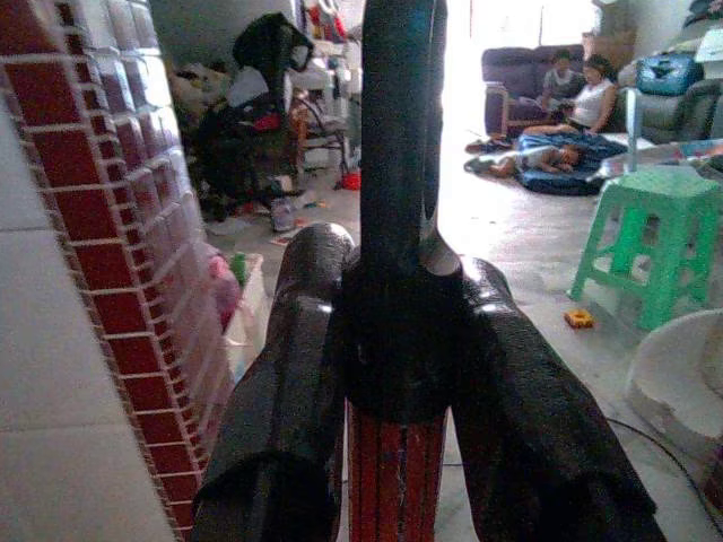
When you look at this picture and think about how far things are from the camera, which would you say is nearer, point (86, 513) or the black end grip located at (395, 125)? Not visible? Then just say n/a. The black end grip located at (395, 125) is nearer.
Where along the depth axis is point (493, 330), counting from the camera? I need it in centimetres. Approximately 7.2 centimeters.
